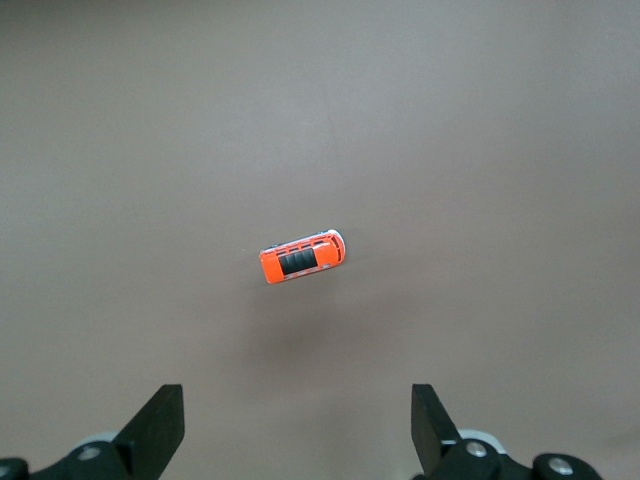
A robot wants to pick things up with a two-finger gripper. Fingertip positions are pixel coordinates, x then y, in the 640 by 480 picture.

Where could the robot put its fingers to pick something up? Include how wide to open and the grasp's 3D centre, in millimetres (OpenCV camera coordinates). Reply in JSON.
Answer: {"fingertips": [[298, 233], [310, 276]], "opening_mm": 67, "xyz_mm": [-27, 16, 571]}

